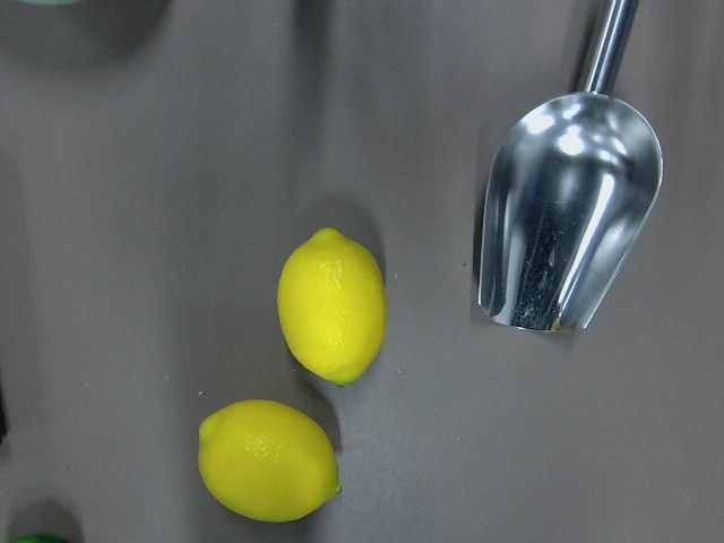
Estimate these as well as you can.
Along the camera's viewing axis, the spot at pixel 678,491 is 14.1 inches out.
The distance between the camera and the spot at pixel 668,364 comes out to 13.8 inches.
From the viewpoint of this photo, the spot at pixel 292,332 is 11.7 inches away.
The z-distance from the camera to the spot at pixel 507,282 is 13.0 inches.
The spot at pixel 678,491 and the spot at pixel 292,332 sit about 11.3 inches from each other.
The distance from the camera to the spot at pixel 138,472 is 14.2 inches.
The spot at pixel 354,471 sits 14.1 inches from the camera.
